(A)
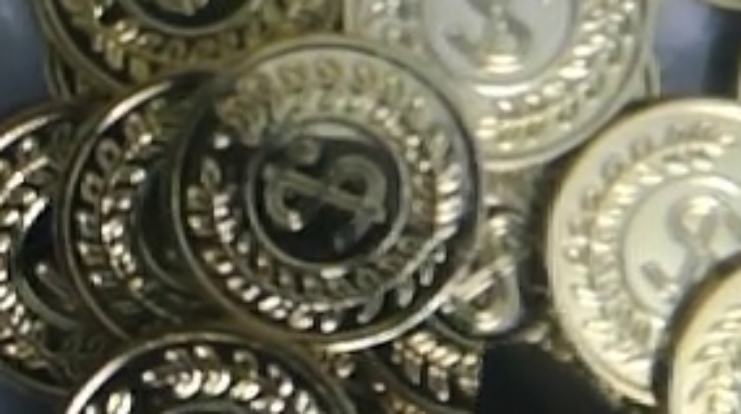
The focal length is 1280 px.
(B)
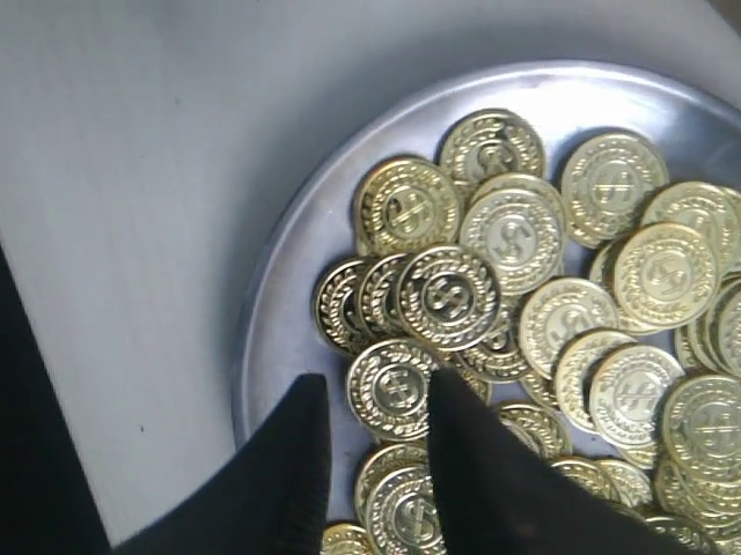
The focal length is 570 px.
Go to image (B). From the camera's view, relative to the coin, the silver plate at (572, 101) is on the right.
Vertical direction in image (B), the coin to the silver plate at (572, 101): up.
